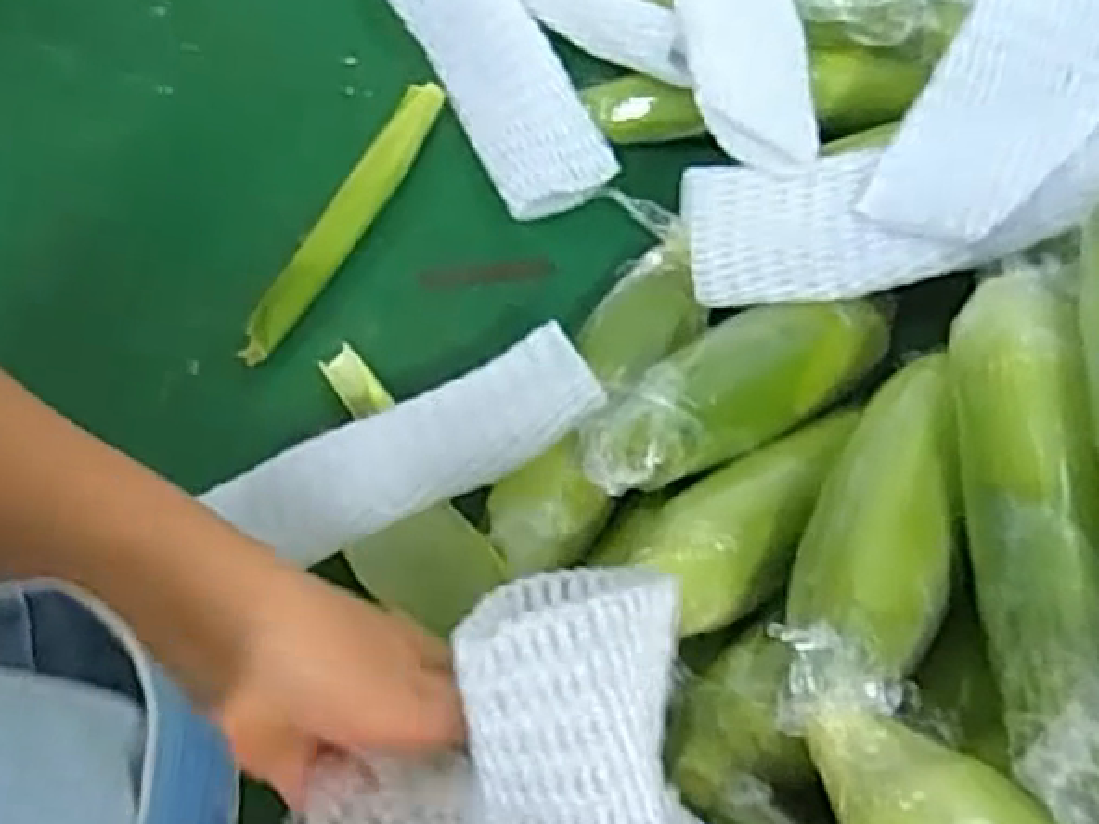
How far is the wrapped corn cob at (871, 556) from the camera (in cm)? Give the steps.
Opposite edges: (929, 355), (844, 694)
Actual span ≈ 13.5 cm
Apparent span = √((929 − 844)² + (694 − 355)²) = 349 px
Focal length ≈ 1170 px
Depth = focal length × actual span ÷ apparent span = 1170 × 13.5 ÷ 349 = 45.3 cm
